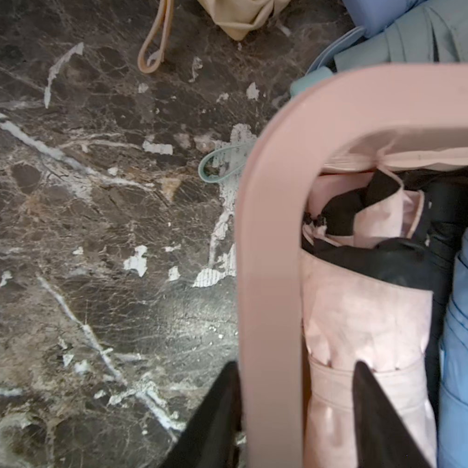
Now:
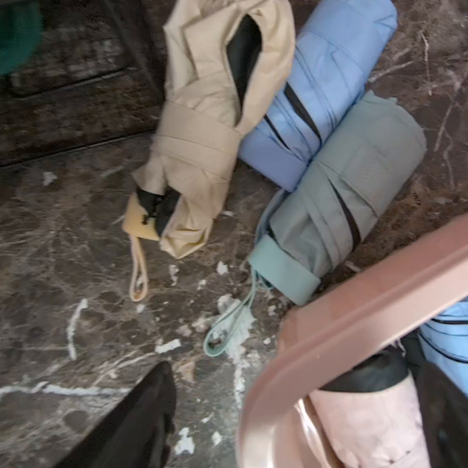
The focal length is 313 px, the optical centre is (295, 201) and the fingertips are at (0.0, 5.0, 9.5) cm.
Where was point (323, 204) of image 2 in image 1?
[413, 55]
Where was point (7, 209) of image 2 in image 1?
out of view
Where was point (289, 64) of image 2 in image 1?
out of view
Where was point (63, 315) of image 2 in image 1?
[50, 48]
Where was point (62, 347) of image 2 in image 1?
[37, 85]
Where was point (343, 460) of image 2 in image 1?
[311, 349]
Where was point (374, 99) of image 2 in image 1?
out of view
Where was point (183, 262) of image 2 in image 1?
[211, 60]
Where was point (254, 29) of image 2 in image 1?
out of view
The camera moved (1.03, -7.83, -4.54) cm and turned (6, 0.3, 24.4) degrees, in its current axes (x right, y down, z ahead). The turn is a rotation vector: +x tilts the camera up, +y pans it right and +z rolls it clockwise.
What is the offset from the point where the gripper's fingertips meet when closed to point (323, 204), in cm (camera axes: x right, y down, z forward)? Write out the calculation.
In image 1: (413, 55)
Lens distortion: small
Corrected for the turn = (413, 55) rotated by (-6, -0.3, -24.4) degrees = (345, 60)
Shift in y = 60 - 204 = -144 px
Pixels from centre = 60 - 201 = -141 px
Depth = (focal length · move down - pixels from centre · move ahead) / shift = (313 · (-7.83) - (-141) · (-4.54)) / (-144) = (-2450.79 - 640.14) / (-144) = -3090.93 / (-144) = 21.5 cm
Right of the camera = (x - centre x) · depth / focal length = (323 - 295) · 21.5 / 313 = 1.9 cm
Down from the camera = (y - centre y) · depth / focal length = (204 - 201) · 21.5 / 313 = 0.2 cm
From the fingertips = (right, down, depth) - fingertips = (1.9, 0.2, 21.5) - (0.0, 5.0, 9.5) = (1.9, -4.8, 12.0) cm
Would closing now pinch that exact spot? no
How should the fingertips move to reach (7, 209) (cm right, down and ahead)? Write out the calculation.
In image 1: out of view, so can't triangulate
Depth ≈ 23.3 cm
Right of the camera = (x - centre x) · depth / focal length = (7 - 295) · 23.3 / 313 = -21.4 cm
Down from the camera = (y - centre y) · depth / focal length = (209 - 201) · 23.3 / 313 = 0.6 cm
From the fingertips = (right, down, depth) - fingertips = (-21.4, 0.6, 23.3) - (0.0, 5.0, 9.5) = (-21.4, -4.4, 13.8) cm
Would closing now pinch that exact spot? no
